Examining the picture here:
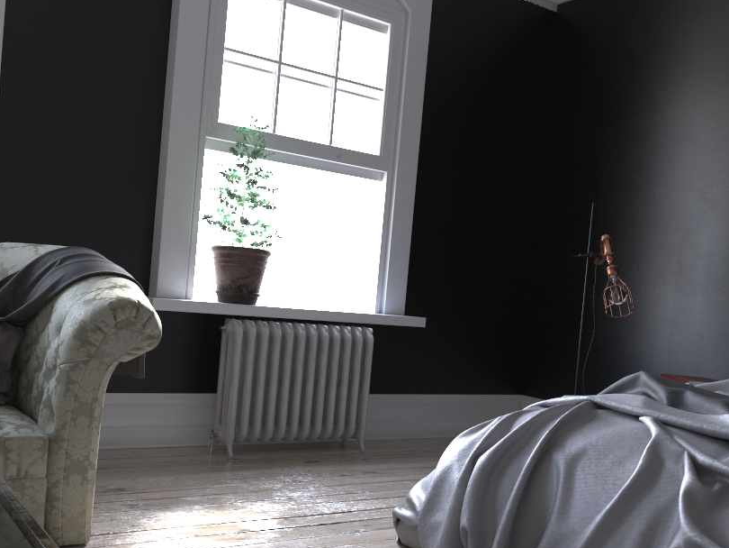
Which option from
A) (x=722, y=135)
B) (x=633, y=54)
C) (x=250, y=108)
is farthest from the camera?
(x=633, y=54)

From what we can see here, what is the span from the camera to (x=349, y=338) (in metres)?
5.14

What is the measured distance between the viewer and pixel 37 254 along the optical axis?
352cm

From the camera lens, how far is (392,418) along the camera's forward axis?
5814 mm

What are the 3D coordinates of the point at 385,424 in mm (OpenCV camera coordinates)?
(153, 1096, 5758)

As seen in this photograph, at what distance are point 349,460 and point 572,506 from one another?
252 centimetres

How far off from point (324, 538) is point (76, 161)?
2.58m

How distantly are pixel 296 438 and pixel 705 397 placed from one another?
2.73 m

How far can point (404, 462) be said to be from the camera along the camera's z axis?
5.00 m

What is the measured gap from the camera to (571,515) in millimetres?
2547

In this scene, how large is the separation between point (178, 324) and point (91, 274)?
163 centimetres

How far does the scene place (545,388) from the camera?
20.9 ft

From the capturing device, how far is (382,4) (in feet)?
18.3

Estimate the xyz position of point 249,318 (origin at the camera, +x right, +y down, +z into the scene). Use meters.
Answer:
(-0.75, 0.29, 5.15)

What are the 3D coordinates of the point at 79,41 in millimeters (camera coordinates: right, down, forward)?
(-1598, -1297, 4509)

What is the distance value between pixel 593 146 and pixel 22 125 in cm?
408

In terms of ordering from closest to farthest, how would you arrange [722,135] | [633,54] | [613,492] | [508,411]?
1. [613,492]
2. [722,135]
3. [633,54]
4. [508,411]

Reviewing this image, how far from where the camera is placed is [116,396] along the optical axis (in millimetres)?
4659

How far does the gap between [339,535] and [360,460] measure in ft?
5.31

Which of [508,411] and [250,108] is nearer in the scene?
[250,108]

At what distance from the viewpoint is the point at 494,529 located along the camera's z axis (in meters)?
2.69

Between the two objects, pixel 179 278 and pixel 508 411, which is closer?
pixel 179 278

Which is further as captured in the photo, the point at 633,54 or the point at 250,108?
the point at 633,54
